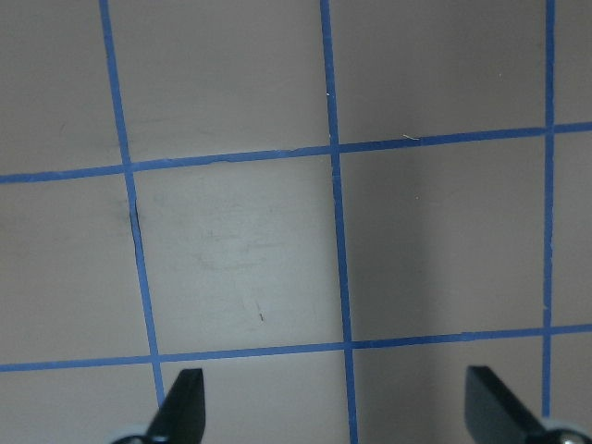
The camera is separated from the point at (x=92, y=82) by 48.2 centimetres.
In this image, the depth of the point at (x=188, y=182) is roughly 49.9 centimetres.
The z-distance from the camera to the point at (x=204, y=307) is 52.3 centimetres.
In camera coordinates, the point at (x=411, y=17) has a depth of 46.4 centimetres.
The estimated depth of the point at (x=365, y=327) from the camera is 52.2 centimetres.
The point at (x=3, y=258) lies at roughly 51.8 centimetres from the camera.
